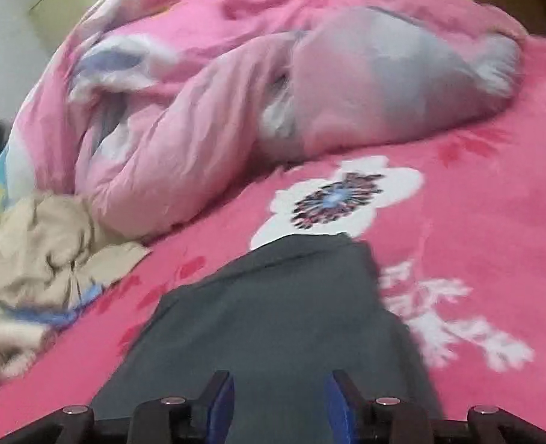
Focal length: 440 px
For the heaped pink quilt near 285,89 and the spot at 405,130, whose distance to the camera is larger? The heaped pink quilt near 285,89
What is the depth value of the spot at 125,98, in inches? ~37.9 inches
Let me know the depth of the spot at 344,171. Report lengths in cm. ~67.9 centimetres
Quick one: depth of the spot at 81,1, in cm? ~212.5 centimetres
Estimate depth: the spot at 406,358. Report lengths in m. ~0.236 metres
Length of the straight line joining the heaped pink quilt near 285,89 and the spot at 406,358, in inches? ~25.0 inches
